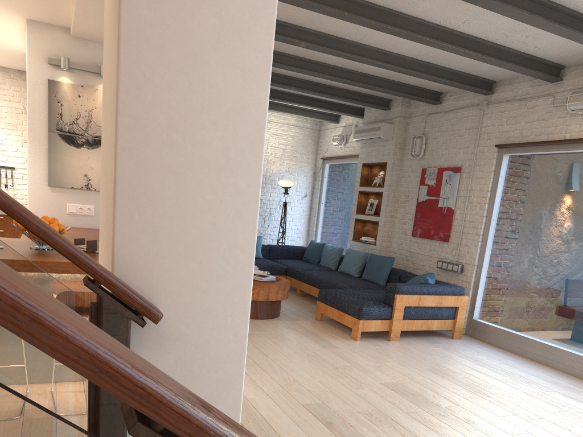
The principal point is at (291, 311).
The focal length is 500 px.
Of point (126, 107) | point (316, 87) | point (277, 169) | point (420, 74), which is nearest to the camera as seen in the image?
point (126, 107)

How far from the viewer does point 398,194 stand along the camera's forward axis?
7.46 metres

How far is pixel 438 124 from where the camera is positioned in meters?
6.70

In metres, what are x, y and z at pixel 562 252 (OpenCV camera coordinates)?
(2.82, -0.61, 5.17)

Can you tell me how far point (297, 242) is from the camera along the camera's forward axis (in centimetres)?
1002

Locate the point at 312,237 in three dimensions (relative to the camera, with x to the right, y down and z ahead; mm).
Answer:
(426, -1467, 9914)

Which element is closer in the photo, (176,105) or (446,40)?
(176,105)

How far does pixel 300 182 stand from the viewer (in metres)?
9.75

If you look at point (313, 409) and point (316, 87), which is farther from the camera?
point (316, 87)

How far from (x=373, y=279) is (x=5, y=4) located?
4992mm

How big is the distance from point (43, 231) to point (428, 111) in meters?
6.66

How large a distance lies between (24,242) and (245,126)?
9.11ft

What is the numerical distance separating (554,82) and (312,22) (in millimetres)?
2605

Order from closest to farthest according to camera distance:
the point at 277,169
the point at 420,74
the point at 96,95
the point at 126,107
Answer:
the point at 126,107
the point at 96,95
the point at 420,74
the point at 277,169

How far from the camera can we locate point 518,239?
5660mm

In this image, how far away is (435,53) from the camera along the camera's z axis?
200 inches

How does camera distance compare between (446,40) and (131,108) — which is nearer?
(131,108)

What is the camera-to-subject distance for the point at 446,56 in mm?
5138

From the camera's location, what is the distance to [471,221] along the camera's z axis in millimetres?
6161

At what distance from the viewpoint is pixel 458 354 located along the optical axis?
533cm

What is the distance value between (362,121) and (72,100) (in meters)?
4.92

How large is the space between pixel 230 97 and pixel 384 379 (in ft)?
10.5

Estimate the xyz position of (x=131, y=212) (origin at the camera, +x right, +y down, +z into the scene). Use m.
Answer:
(-0.46, -0.29, 1.44)
